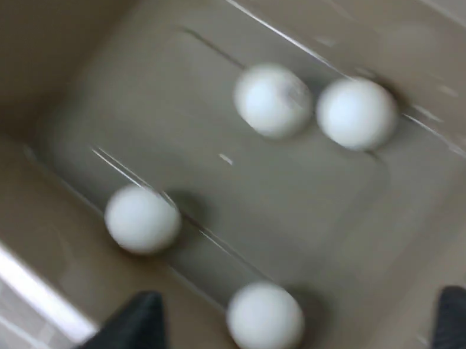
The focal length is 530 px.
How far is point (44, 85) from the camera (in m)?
0.346
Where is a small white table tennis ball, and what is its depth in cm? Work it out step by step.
Location: (357, 107)
Endpoints: (321, 94), (391, 132)
Size in the image = √((391 - 321)² + (132 - 94)²) = 80 px
Actual size ≈ 4.7 cm
Depth = focal length · actual size / size in the image = 530 · 4.7 / 80 = 31.1 cm
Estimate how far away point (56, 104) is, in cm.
36.2
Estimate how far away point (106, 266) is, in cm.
30.2
